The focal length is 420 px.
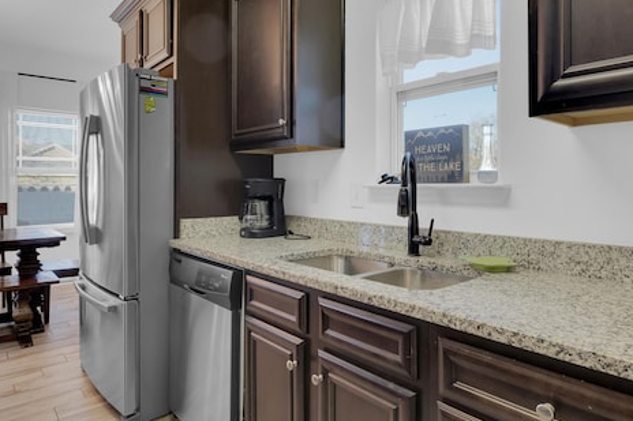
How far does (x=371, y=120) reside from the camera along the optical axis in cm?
210

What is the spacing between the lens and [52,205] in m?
5.31

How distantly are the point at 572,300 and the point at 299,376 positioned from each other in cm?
86

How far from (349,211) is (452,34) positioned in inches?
38.4

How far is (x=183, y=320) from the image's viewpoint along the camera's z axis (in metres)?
2.09

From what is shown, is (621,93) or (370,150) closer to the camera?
(621,93)

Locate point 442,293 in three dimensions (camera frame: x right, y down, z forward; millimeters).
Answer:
(340, 222, 1145)

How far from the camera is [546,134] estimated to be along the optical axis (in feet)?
4.75

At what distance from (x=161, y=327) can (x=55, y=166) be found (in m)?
4.08

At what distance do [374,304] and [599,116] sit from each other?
2.84 ft

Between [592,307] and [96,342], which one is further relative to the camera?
[96,342]

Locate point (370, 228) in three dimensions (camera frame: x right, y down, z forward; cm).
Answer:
(26, 8, 207)

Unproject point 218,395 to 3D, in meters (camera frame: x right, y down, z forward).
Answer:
(-0.41, 0.78, 1.83)

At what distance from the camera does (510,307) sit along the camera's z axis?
1.02 metres

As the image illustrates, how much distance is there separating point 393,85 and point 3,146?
4.80m

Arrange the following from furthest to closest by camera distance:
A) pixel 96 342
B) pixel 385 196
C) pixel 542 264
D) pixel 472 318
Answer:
1. pixel 96 342
2. pixel 385 196
3. pixel 542 264
4. pixel 472 318

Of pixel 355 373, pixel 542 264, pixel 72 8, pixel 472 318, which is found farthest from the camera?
pixel 72 8

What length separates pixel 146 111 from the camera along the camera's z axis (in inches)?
82.5

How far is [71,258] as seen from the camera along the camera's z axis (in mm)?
5358

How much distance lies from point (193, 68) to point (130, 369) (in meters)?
1.60

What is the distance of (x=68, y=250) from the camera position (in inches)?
211

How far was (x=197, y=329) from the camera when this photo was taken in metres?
1.98

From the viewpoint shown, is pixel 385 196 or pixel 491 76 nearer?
pixel 491 76
